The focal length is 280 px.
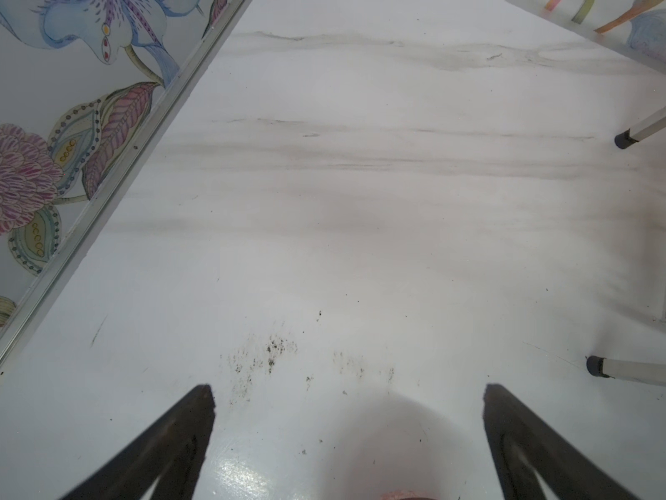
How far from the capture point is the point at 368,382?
0.763ft

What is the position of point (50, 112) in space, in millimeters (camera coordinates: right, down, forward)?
(-233, -106, 244)

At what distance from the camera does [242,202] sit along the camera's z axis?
25.9cm

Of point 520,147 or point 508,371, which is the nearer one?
point 508,371

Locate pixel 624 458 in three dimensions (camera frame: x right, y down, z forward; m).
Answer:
(0.247, 0.164, 0.226)

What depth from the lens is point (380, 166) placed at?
0.890 ft

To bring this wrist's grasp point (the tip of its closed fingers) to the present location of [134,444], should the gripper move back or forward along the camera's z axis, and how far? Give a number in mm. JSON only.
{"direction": "back", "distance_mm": 23}

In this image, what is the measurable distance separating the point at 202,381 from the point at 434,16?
420 millimetres

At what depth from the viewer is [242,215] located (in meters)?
0.26

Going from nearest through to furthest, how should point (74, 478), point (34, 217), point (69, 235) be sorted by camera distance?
point (74, 478) → point (34, 217) → point (69, 235)

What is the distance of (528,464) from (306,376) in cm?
18.0

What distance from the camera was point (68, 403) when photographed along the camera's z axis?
0.22 m

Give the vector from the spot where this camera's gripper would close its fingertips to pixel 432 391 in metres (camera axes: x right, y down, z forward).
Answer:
(0.079, 0.062, 0.137)

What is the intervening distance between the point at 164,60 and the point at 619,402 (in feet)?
1.80

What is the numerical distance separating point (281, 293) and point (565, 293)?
0.26 meters

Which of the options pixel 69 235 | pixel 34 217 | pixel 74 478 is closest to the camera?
pixel 74 478

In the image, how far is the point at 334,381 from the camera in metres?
0.23

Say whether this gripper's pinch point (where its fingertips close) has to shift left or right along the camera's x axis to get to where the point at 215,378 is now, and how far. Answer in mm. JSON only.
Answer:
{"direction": "left", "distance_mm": 97}

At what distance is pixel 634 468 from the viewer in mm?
225

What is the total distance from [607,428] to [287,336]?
0.929 feet

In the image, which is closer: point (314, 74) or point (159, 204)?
point (159, 204)

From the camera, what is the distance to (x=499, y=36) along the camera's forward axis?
0.31m

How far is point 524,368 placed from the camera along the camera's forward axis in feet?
0.78

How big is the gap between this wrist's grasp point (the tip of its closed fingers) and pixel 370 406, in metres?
0.15

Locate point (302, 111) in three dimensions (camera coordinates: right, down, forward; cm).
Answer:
(-2.9, -13.0, 28.0)

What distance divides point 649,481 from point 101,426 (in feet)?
1.44
